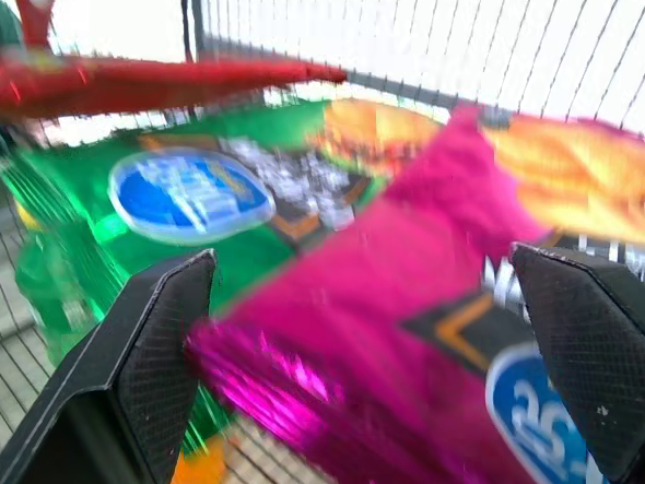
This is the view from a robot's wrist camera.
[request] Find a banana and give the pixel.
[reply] This image doesn't seem to have a banana in it.
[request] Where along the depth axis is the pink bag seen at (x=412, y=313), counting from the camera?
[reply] 0.111 m.
